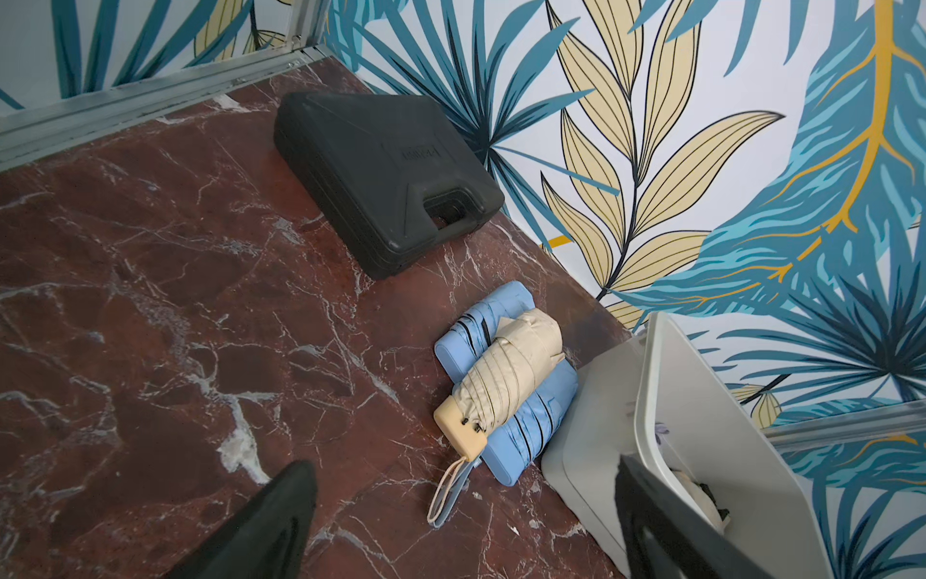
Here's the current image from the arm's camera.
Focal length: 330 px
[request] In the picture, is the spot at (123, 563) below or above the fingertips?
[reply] The spot at (123, 563) appears below the fingertips in the picture.
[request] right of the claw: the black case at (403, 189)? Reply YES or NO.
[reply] NO.
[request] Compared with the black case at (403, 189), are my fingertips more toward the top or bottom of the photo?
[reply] The fingertips are closer to the bottom edge than the black case at (403, 189).
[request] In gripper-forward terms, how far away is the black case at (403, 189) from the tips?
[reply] The black case at (403, 189) is 0.287 metres ahead.
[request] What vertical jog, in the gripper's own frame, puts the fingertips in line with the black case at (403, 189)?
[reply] Nudge it 0.020 metres up.
